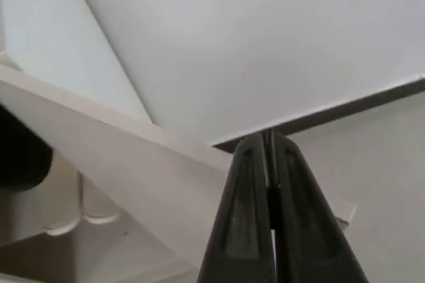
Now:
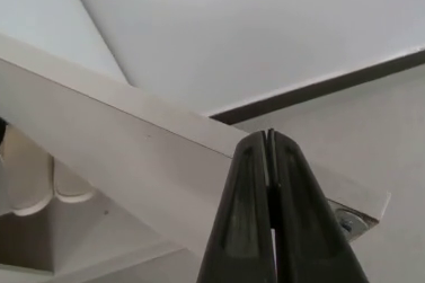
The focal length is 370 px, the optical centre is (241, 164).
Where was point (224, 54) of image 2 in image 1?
[236, 87]
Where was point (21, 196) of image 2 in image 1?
[54, 218]
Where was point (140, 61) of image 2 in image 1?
[159, 94]
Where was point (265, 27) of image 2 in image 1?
[272, 62]
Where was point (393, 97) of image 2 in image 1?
[395, 123]
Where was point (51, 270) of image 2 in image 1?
out of view
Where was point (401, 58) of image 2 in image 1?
[401, 86]
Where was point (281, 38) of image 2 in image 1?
[287, 72]
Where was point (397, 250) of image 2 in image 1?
[401, 269]
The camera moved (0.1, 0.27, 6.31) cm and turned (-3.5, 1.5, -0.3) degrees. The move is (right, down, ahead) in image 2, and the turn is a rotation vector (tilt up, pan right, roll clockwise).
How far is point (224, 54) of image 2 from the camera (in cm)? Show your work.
In image 1: (236, 87)
Lens distortion: small
With the camera's turn undone = (236, 87) rotated by (3.5, -1.5, 0.3) degrees = (227, 63)
Parallax in y = 63 - 54 = 9 px, too small to triangulate
Depth ~ 83.0 cm
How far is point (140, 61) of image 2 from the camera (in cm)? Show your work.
In image 1: (159, 94)
Lens distortion: small
With the camera's turn undone = (159, 94) rotated by (3.5, -1.5, 0.3) degrees = (148, 69)
Parallax in x = 148 - 140 = 8 px, too small to triangulate
Depth ~ 77.8 cm
